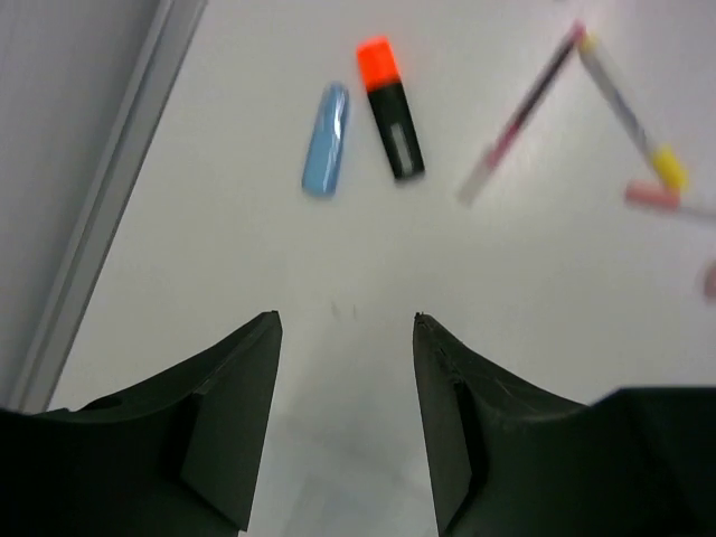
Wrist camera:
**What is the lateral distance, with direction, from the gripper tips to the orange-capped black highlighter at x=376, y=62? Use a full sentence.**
Relative to the jaws, the side-to-side position of the orange-capped black highlighter at x=376, y=62 is 19 millimetres right.

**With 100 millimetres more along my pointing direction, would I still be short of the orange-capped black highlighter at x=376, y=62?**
yes

